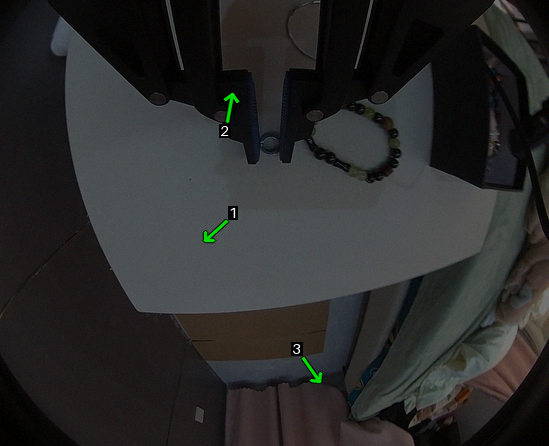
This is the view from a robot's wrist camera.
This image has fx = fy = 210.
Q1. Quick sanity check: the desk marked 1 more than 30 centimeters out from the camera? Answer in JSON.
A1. {"estimate": false}

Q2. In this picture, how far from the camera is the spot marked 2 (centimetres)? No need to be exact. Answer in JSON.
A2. {"estimate_cm": 7}

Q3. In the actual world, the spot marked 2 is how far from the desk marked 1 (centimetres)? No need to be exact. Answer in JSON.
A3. {"estimate_cm": 11}

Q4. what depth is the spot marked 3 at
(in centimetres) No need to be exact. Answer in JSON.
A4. {"estimate_cm": 107}

